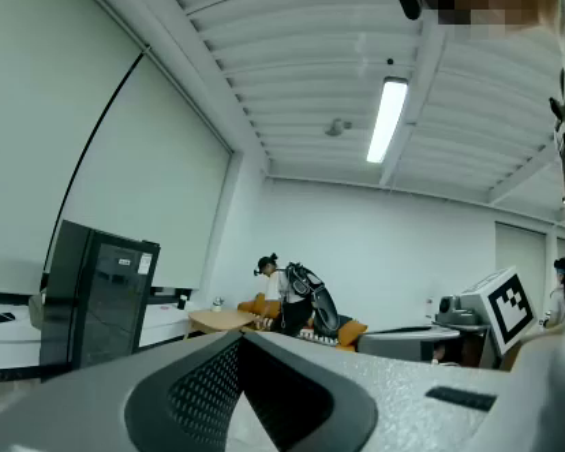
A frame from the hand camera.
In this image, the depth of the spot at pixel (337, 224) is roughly 329 centimeters.
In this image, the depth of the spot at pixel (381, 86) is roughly 173 centimeters.
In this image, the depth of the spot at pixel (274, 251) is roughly 333 centimeters.
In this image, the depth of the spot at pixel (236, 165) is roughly 273 centimeters.
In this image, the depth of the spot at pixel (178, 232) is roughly 198 centimeters.
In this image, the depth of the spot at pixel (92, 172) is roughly 104 centimeters.
